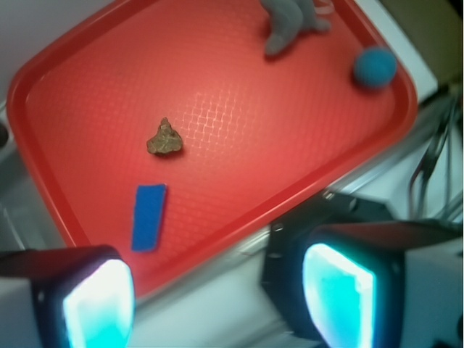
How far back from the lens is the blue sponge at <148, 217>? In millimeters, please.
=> roughly 252mm
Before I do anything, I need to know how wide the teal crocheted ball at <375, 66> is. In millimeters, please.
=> roughly 43mm
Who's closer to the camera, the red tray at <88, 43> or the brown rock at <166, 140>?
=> the brown rock
